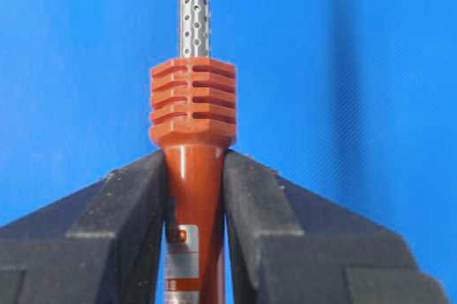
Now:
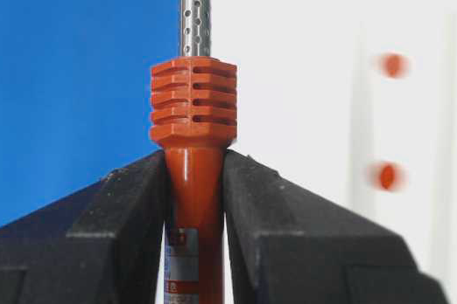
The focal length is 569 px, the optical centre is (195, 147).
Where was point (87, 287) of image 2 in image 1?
on the gripper
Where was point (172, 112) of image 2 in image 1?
moved
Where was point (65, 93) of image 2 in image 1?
[341, 75]
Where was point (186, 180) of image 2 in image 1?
moved
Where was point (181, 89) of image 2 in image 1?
moved
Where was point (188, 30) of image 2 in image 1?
moved
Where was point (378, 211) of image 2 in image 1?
out of view
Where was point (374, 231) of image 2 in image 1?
on the gripper
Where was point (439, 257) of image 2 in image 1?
out of view
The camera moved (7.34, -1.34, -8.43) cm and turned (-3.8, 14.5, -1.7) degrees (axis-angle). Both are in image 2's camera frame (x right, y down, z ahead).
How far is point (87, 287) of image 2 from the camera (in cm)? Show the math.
Match in image 1: it moves with the camera, so can't triangulate
Depth by eye ≈ 7.2 cm
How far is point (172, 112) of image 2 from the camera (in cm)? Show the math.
Match in image 1: it moved, so can't triangulate
Depth by eye ≈ 14.9 cm
